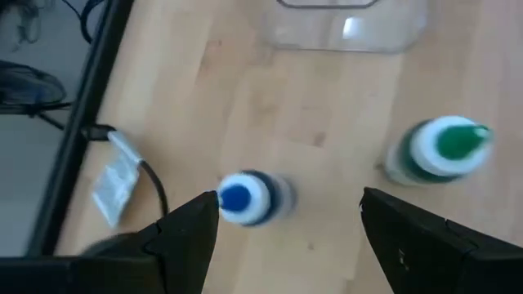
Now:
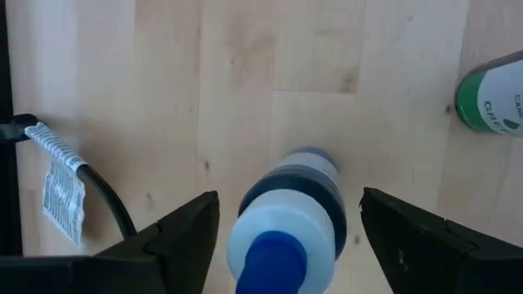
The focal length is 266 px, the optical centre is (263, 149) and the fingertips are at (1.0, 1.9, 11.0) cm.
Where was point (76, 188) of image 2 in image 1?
[130, 178]
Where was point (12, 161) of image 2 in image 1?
[83, 154]
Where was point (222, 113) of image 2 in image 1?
[238, 145]
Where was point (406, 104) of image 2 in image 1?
[352, 159]
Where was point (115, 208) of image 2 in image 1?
[159, 193]
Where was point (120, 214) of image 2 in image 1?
[161, 197]
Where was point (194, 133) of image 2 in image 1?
[216, 154]
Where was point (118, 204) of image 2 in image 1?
[162, 191]
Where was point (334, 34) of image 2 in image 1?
[314, 109]
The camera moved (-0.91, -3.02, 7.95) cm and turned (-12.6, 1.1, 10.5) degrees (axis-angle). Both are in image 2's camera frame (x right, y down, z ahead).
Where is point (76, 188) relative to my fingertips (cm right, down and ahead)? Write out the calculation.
In image 1: (130, 178)
Lens distortion: small
Without the rotation = (130, 178) rotated by (12.6, -1.1, -10.5) degrees = (127, 144)
Disparity in x = 127 - 76 = 51 px
Pixels from centre = 127 - 263 = -136 px
Depth = (focal length * move right - pixels from centre * move ahead) / disparity = (266 * (-0.91) - (-136) * 7.95) / 51 = (-242.06 - (-1081.2)) / 51 = 839.14 / 51 = 16.5 cm
Right of the camera: about -11.8 cm
Down from the camera: about 2.4 cm
From the fingertips = (right, down, depth) - fingertips = (-11.8, 2.4, 16.5) - (1.0, 1.9, 11.0) = (-12.8, 0.5, 5.5) cm
Would closing now pinch that exact spot? no
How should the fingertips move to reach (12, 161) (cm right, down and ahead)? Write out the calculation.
In image 1: (83, 154)
Lens distortion: small
Without the rotation = (83, 154) rotated by (12.6, -1.1, -10.5) degrees = (73, 129)
Disparity in x = 73 - 12 = 61 px
Pixels from centre = 73 - 263 = -190 px
Depth = (focal length * move right - pixels from centre * move ahead) / disparity = (266 * (-0.91) - (-190) * 7.95) / 61 = (-242.06 - (-1510.5)) / 61 = 1268.44 / 61 = 20.8 cm
Right of the camera: about -19.9 cm
Down from the camera: about 0.9 cm
From the fingertips = (right, down, depth) - fingertips = (-19.9, 0.9, 20.8) - (1.0, 1.9, 11.0) = (-20.9, -1.0, 9.8) cm
Would closing now pinch that exact spot? no
